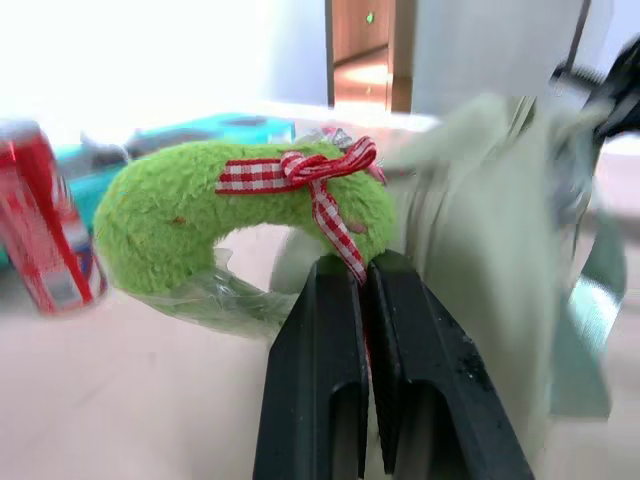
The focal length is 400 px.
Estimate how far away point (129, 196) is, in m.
0.083
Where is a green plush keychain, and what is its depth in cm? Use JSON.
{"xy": [185, 195], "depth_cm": 8.3}
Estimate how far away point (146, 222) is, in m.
0.083
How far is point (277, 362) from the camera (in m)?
0.063
